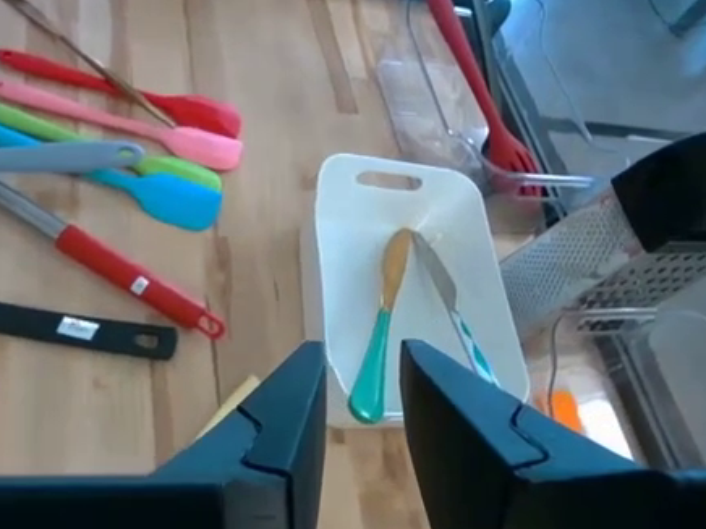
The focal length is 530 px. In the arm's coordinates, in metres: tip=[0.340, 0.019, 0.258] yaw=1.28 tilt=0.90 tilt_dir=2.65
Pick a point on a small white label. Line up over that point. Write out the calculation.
Small white label: at (78, 329)
Where the gripper would land: (233, 508)
Offset right in the image: about -0.114 m
Offset up in the image: about 0.105 m
Image right, in the arm's axes = (cos(yaw), sin(yaw)) = (cos(1.28), sin(1.28)) = (0.287, 0.958)
Image up, in the arm's axes = (-sin(yaw), cos(yaw)) = (-0.958, 0.287)
Move = offset right * image right + offset up * image up = -0.114 * (0.287, 0.958) + 0.105 * (-0.958, 0.287) = (-0.133, -0.079) m
Goal = tip + move = (0.340, 0.019) + (-0.133, -0.079) = (0.207, -0.060) m
Distance to move = sqrt((-0.133)^2 + (-0.079)^2) = 0.155 m
Lined up already (within 0.02 m)? 0.155 >= 0.02, so no
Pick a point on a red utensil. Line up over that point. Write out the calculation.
Red utensil: at (201, 112)
Where the gripper would land: (233, 508)
Offset right in the image: about -0.059 m
Offset up in the image: about 0.322 m
Image right, in the arm's axes = (cos(yaw), sin(yaw)) = (cos(1.28), sin(1.28)) = (0.287, 0.958)
Image up, in the arm's axes = (-sin(yaw), cos(yaw)) = (-0.958, 0.287)
Move = offset right * image right + offset up * image up = -0.059 * (0.287, 0.958) + 0.322 * (-0.958, 0.287) = (-0.325, 0.036) m
Goal = tip + move = (0.340, 0.019) + (-0.325, 0.036) = (0.015, 0.055) m
Distance to move = sqrt((-0.325)^2 + 0.036^2) = 0.327 m
Lined up already (within 0.02 m)? 0.327 >= 0.02, so no
